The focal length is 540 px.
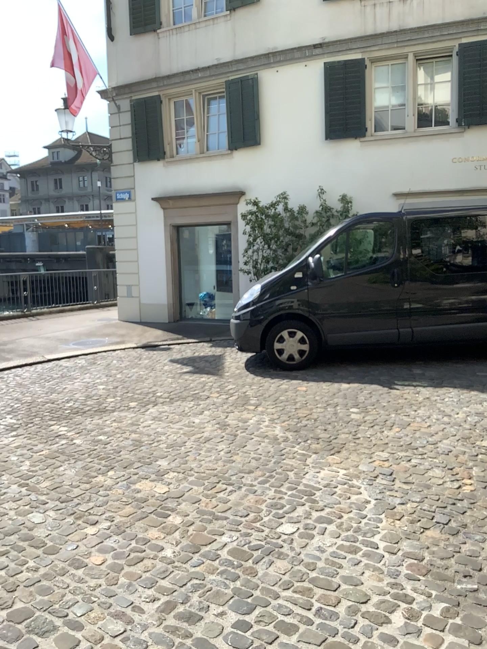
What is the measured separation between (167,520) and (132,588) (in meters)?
0.63

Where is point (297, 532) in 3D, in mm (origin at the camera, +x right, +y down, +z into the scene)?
(273, 1095, 2832)

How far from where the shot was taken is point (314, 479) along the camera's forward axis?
3488 millimetres

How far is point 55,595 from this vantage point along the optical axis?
2.40 m

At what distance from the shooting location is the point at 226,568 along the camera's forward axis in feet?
8.32

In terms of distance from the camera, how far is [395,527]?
2838 millimetres

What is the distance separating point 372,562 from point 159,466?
1773mm

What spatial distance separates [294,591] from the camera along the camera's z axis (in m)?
2.35

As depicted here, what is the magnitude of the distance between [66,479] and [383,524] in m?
2.12

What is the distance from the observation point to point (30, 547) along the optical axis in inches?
112

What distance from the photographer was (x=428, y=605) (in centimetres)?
221

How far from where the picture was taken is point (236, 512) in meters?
3.09

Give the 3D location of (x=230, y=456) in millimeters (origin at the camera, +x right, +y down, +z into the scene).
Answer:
(-100, 973, 3947)

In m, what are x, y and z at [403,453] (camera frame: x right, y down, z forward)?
(1.13, 0.93, 3.85)

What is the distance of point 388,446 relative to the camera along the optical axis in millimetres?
4004
